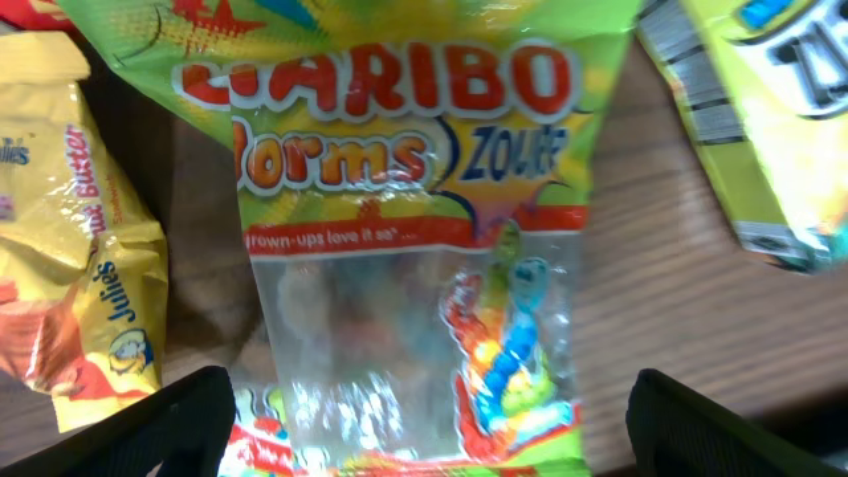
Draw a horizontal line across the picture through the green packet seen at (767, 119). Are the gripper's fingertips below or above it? below
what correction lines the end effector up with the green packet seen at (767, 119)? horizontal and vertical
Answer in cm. right by 10cm; up by 5cm
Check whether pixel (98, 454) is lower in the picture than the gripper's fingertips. yes
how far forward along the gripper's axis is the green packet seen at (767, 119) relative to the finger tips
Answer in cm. approximately 5cm
